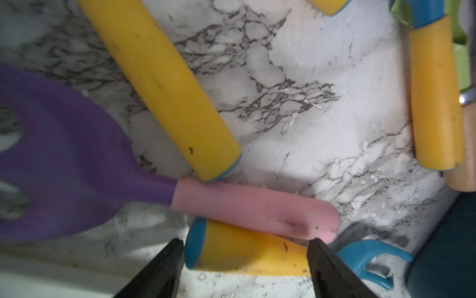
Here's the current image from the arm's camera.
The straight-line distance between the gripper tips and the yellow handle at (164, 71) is four inches.
